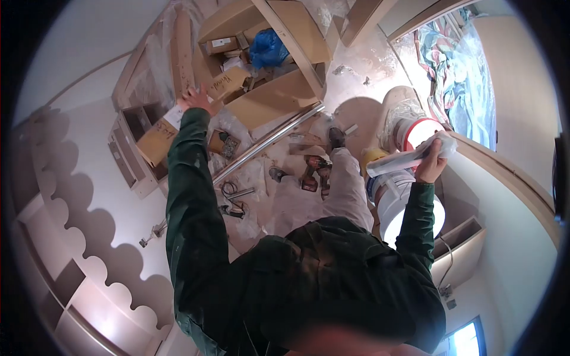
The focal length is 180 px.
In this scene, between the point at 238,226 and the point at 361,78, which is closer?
the point at 361,78

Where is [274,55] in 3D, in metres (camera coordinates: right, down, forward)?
(-0.074, -0.688, 0.851)

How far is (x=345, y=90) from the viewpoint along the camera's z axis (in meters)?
1.005

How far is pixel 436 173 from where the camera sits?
317 mm

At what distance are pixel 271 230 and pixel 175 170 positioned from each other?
39.6 cm

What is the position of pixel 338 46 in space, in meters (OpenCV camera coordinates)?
(0.313, -0.808, 0.867)

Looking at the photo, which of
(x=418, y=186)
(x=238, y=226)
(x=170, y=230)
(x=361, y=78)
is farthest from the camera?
(x=238, y=226)

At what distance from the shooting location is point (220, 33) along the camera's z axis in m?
0.794

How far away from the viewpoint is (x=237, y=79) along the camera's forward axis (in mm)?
534

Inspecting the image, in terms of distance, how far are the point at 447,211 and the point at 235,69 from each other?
1827 mm

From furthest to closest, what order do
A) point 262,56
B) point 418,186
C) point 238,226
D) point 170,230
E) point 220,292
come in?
1. point 238,226
2. point 262,56
3. point 418,186
4. point 170,230
5. point 220,292

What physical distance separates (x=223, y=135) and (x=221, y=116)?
149 millimetres

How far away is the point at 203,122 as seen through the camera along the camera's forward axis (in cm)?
38.7

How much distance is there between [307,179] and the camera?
4.205 ft

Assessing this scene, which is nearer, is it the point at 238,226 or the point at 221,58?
the point at 221,58

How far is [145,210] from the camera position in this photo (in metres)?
1.048

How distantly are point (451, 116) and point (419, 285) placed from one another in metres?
1.189

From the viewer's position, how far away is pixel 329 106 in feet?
3.481

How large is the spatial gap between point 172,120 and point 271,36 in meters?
0.786

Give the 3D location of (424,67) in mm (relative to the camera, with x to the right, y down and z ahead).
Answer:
(874, -713, 752)

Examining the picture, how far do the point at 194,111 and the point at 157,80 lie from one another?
120.8 centimetres

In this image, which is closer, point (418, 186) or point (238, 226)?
point (418, 186)

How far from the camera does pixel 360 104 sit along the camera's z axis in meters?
1.037
